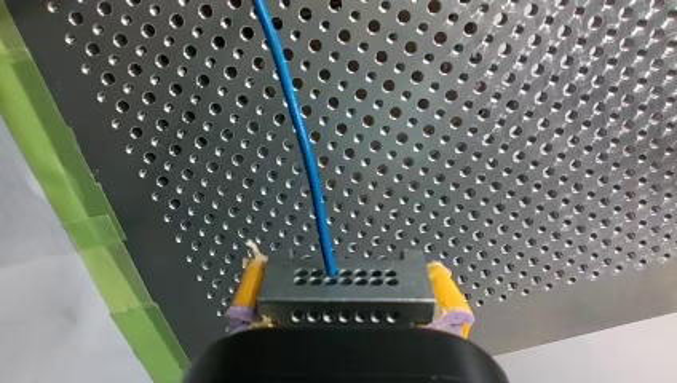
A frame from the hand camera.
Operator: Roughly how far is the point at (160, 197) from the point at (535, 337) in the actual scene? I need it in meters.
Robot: The distance is about 0.352 m.
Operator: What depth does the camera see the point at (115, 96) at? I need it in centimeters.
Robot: 33.1 cm, roughly.
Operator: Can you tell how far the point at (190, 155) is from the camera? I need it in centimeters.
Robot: That's 35.3 cm.
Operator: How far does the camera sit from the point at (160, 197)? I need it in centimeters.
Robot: The point at (160, 197) sits about 36.9 cm away.
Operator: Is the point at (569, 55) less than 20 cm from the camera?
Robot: No.
